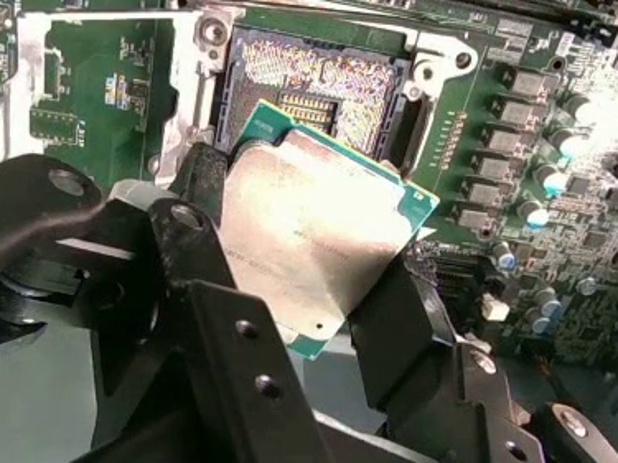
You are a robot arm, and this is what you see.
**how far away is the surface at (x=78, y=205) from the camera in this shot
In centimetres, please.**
I'd estimate 10.2cm.

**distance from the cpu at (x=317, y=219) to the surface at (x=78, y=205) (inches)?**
It's about 2.0in.

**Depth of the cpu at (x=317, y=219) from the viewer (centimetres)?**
Depth: 13.7cm.

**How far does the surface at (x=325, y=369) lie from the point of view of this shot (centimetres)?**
Close to 26.3cm.

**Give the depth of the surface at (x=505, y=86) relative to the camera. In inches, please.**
Roughly 9.0in.

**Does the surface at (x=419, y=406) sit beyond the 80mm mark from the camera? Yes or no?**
Yes.

